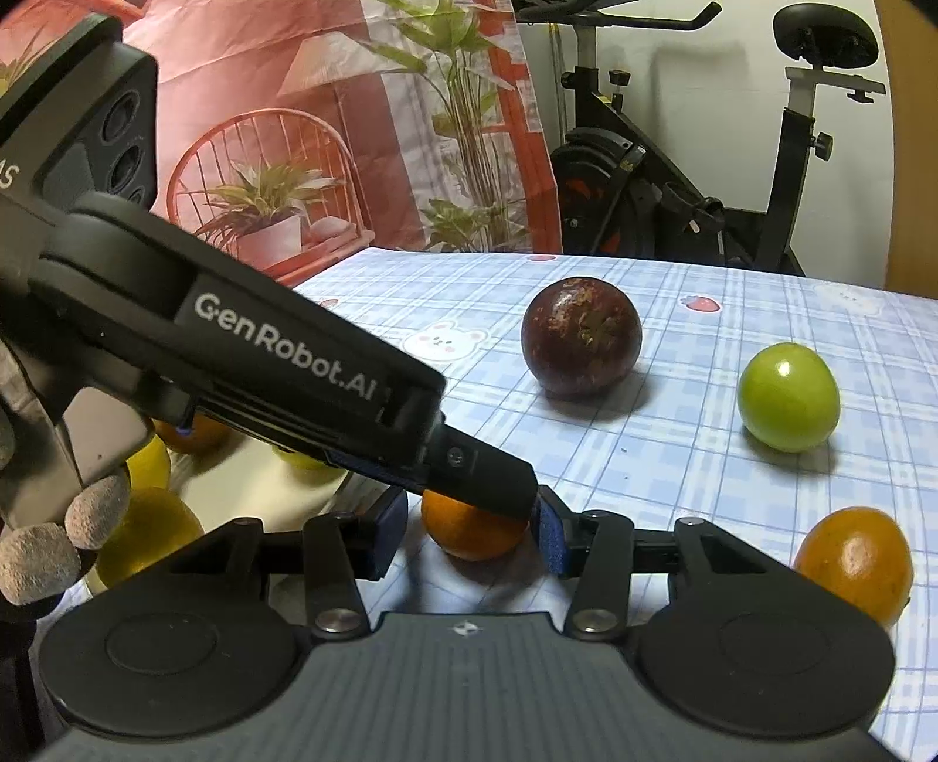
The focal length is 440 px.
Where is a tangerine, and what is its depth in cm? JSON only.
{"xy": [470, 533], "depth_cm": 13.6}
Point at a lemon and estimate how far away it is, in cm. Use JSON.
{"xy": [148, 466], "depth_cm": 19.1}
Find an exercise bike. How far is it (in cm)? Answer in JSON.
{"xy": [626, 199], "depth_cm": 98.2}
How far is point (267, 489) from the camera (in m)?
0.209
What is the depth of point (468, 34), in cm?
78.4
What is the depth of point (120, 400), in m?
0.083
